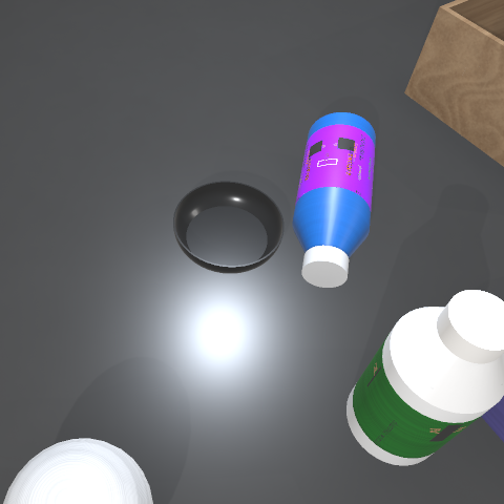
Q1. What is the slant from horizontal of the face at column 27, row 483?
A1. around 38°

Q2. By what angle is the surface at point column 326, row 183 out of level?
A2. around 22°

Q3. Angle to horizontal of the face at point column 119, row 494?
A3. around 37°

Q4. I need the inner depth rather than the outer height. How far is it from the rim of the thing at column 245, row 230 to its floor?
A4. around 1.8 centimeters

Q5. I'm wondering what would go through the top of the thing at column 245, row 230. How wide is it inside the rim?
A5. around 7.8 centimeters

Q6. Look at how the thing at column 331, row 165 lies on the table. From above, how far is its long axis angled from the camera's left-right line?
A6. around 80°

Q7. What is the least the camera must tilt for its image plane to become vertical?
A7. around 53°

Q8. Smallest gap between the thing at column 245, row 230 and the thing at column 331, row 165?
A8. around 0.6 centimeters

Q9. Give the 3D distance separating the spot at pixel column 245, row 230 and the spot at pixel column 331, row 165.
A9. around 7.9 centimeters

